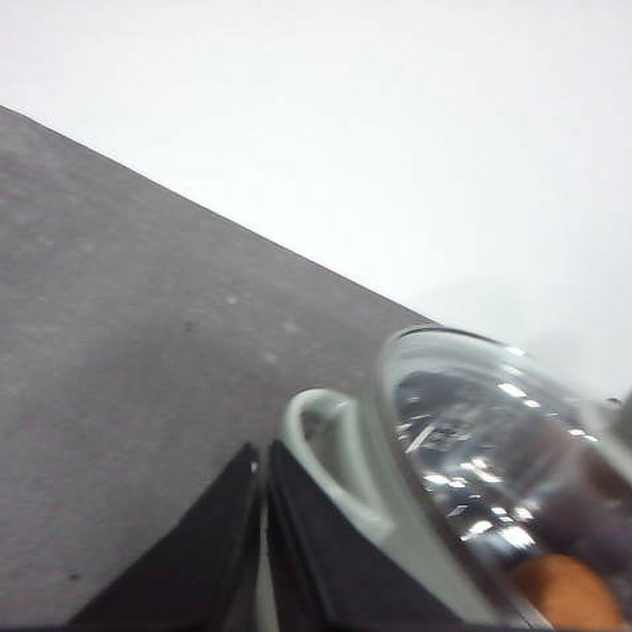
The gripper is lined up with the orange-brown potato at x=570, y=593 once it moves 5.4 inches right and 5.6 inches down.
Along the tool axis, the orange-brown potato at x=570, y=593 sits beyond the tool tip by 4.2 inches.
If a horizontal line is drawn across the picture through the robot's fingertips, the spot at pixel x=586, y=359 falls above it.
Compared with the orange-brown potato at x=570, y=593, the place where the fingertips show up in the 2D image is higher.
